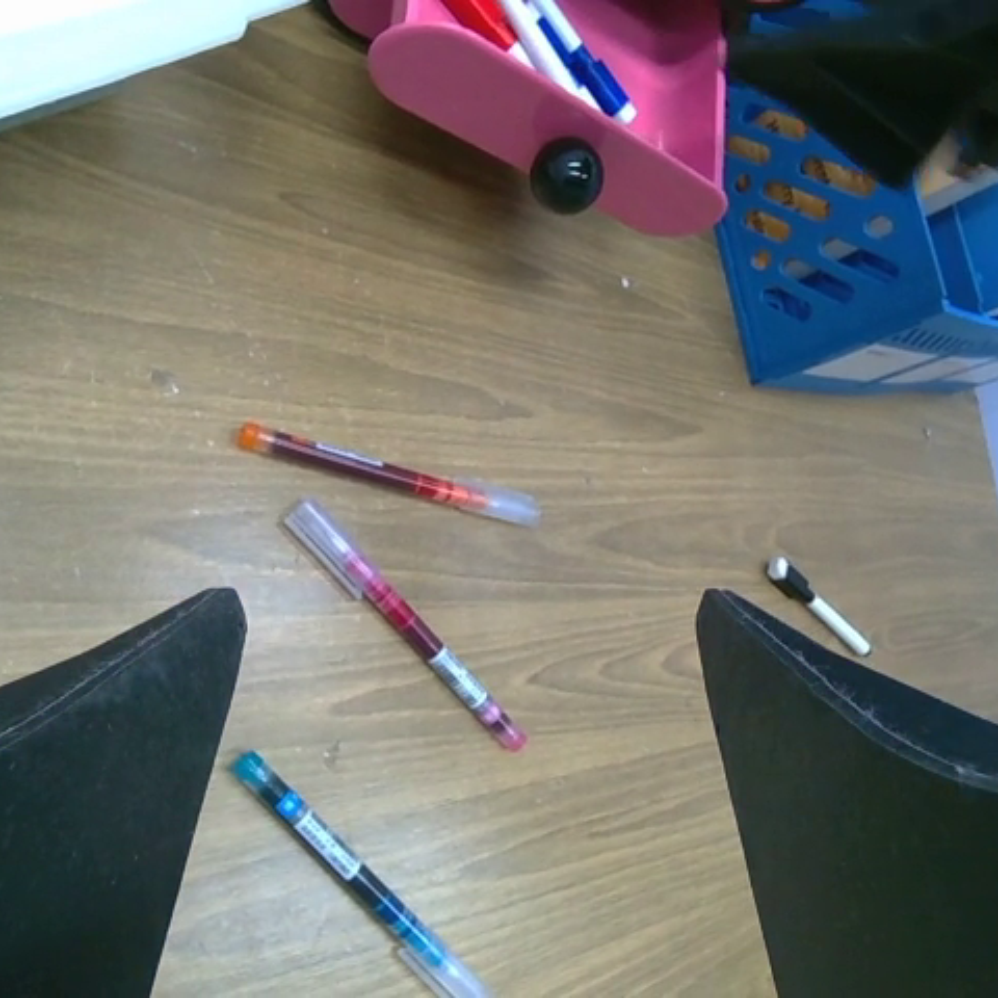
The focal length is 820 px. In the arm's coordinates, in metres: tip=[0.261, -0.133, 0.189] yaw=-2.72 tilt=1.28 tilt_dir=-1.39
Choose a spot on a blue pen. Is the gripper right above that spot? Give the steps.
Blue pen: at (425, 955)
Going straight down, the gripper lands at: (176, 689)
Offset right in the picture ≈ 0.101 m
Offset up in the picture ≈ -0.095 m
Picture right, in the arm's axes = (cos(yaw), sin(yaw)) = (cos(-2.72), sin(-2.72)) = (-0.912, -0.409)
Picture up, in the arm's axes = (-sin(yaw), cos(yaw)) = (0.409, -0.912)
Move = offset right × picture right + offset up × picture up = 0.101 × (-0.912, -0.409) + (-0.095) × (0.409, -0.912) = (-0.131, 0.045) m
New position = tip + move = (0.261, -0.133) + (-0.131, 0.045) = (0.130, -0.088) m
Length of the move = √((-0.131)² + 0.045²) = 0.139 m
Lined up (within 0.02 m)? 0.139 ≥ 0.02, so no
